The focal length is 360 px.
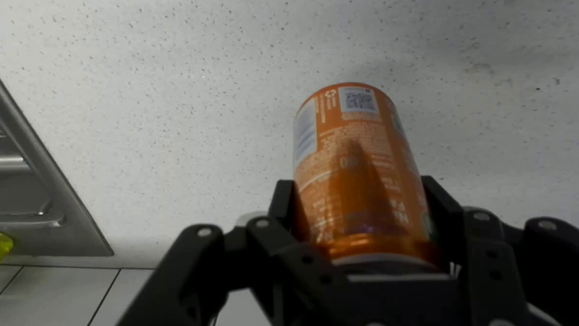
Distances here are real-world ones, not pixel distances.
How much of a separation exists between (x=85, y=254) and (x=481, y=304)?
68.3 cm

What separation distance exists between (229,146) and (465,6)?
284mm

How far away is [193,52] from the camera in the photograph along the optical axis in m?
0.36

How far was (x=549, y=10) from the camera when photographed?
0.990 feet

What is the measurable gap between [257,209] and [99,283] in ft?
1.10

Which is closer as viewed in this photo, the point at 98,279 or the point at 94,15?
the point at 94,15

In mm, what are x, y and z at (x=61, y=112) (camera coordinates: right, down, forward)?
(-276, -62, 429)

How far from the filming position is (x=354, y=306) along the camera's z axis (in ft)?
0.25

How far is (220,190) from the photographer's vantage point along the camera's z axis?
485 millimetres

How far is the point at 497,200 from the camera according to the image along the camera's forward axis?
0.44m

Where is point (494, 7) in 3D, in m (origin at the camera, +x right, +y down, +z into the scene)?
(0.176, -0.134, 0.306)

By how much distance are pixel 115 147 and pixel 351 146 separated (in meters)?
0.40

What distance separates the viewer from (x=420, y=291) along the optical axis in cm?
9.0

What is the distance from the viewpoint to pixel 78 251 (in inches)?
24.19

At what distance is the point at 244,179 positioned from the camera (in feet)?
1.53

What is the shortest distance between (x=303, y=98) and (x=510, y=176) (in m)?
0.26

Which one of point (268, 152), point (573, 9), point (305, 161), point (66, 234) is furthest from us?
point (66, 234)

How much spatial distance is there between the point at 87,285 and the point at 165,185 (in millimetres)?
281

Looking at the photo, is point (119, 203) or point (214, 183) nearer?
point (214, 183)

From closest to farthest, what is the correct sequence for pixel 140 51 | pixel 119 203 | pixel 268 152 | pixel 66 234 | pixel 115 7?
pixel 115 7, pixel 140 51, pixel 268 152, pixel 119 203, pixel 66 234

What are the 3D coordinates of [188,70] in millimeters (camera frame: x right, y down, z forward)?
(-108, -98, 376)

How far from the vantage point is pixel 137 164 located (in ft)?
1.54

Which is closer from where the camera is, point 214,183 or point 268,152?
point 268,152
